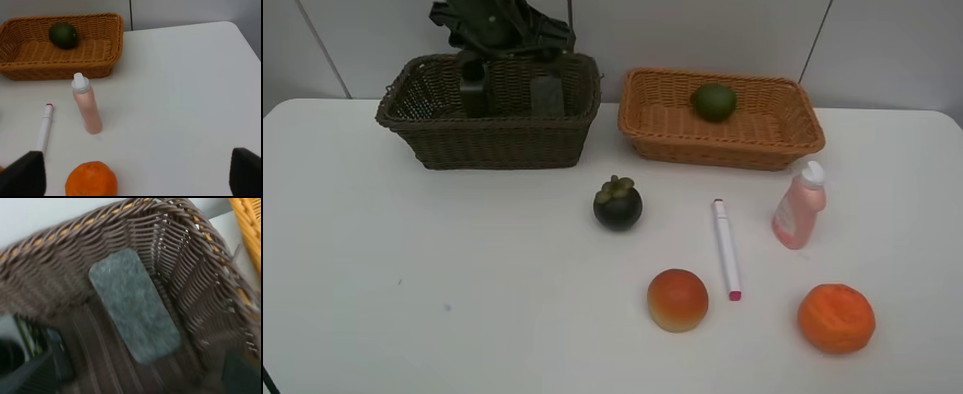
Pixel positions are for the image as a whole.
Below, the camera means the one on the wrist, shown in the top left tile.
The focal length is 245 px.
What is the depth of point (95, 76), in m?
0.545
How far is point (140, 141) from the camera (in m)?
0.434
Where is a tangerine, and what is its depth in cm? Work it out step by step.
Location: (91, 179)
Opposite edges: (67, 178), (116, 178)
Size in the image = 116 - 67 = 49 px
Real size ~ 6.9 cm
Depth = focal length * real size / size in the image = 245 * 6.9 / 49 = 34.5 cm
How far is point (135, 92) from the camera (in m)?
0.516
